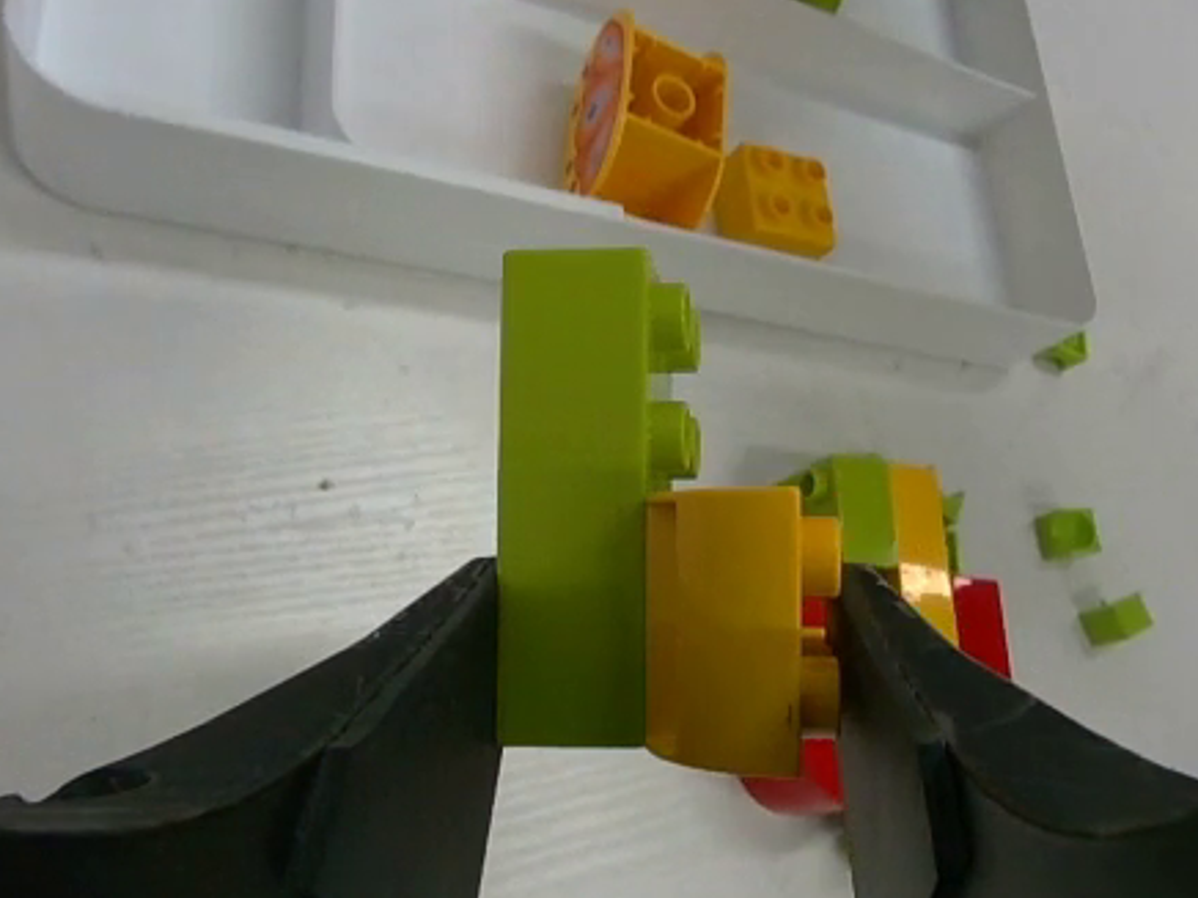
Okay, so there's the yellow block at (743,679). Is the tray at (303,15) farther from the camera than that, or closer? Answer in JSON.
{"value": "farther"}
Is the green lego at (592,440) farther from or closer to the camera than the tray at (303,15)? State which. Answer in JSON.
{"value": "closer"}
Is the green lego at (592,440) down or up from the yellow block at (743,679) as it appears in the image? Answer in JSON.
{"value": "up"}
